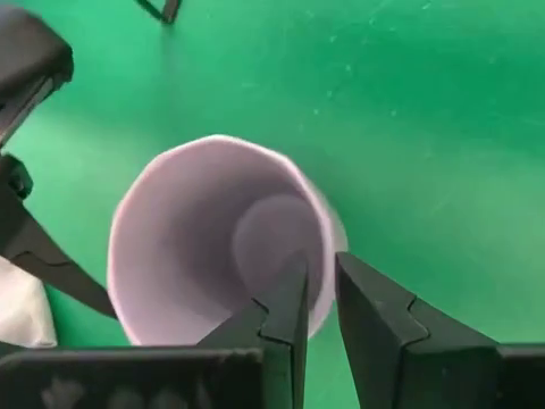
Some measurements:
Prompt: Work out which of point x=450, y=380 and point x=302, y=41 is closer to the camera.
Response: It's point x=450, y=380.

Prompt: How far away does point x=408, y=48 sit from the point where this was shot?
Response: That's 20.6 cm.

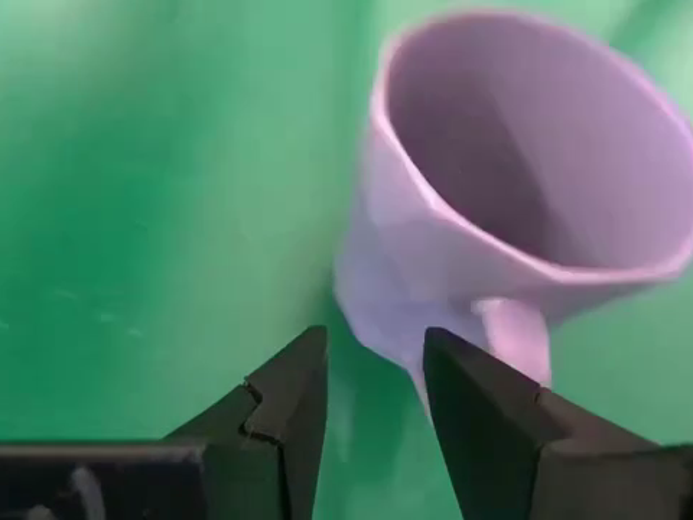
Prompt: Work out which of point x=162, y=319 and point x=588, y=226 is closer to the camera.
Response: It's point x=588, y=226.

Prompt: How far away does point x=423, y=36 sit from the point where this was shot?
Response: That's 12.9 cm.

